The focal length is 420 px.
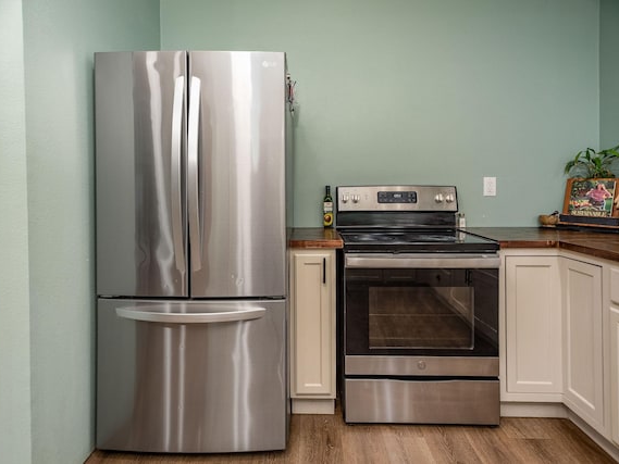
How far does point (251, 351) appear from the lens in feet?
5.83

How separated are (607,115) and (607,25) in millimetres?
543

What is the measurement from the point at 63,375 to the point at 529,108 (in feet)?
9.43

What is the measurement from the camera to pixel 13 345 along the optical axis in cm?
137

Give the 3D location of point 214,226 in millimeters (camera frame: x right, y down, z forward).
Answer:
(-395, -23, 1736)

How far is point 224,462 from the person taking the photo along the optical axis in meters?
1.77

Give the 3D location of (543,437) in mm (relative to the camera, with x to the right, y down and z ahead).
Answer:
(1084, 954, 1970)

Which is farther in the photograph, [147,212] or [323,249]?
[323,249]

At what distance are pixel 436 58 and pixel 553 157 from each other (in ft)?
3.14

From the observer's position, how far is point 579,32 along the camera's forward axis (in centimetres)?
264

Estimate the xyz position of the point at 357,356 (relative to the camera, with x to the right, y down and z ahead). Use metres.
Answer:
(0.23, 0.60, 2.02)

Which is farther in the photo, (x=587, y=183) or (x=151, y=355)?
(x=587, y=183)

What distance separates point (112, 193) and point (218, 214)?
1.49ft

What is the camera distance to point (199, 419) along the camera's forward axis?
5.81ft

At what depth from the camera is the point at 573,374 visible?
1984 millimetres

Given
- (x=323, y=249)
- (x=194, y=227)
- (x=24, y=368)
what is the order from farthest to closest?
1. (x=323, y=249)
2. (x=194, y=227)
3. (x=24, y=368)

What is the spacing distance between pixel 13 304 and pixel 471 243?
1.87m

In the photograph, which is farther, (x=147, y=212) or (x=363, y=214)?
(x=363, y=214)

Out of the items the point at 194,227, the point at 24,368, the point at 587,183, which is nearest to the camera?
the point at 24,368

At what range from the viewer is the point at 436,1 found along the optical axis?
2.63m

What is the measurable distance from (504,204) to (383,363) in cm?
136

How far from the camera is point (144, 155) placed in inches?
68.2

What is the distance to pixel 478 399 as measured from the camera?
6.64ft
